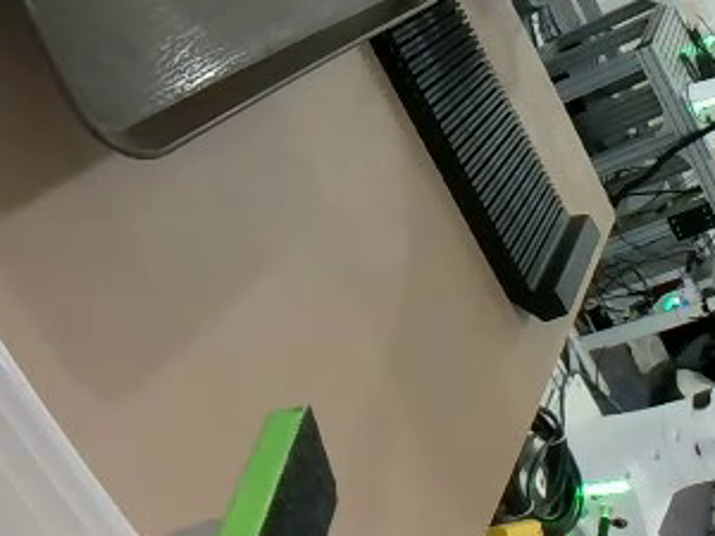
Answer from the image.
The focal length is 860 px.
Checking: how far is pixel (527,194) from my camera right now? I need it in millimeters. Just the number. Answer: 883
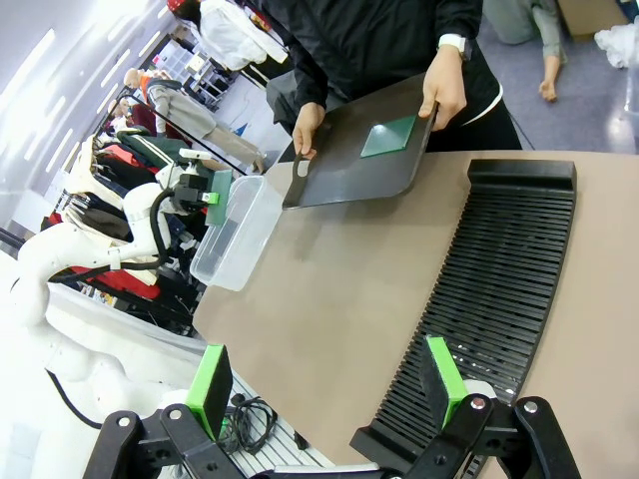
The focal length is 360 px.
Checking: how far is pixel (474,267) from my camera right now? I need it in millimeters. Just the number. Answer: 489
